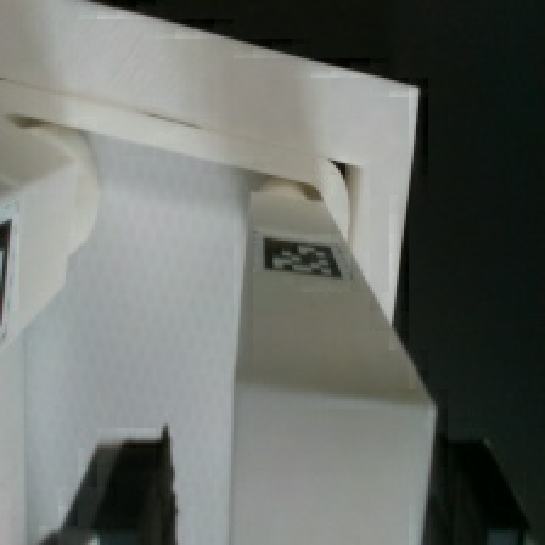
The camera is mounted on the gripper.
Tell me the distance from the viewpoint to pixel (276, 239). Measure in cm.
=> Roughly 9.7 centimetres.
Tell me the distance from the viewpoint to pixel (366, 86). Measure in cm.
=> Roughly 15.2 centimetres.
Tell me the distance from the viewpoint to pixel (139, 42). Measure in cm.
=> Roughly 14.7 centimetres.
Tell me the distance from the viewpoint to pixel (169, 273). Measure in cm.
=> Roughly 18.7 centimetres.
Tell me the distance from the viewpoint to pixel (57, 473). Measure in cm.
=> Roughly 20.0 centimetres.
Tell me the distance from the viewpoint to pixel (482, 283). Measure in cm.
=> Roughly 19.4 centimetres.
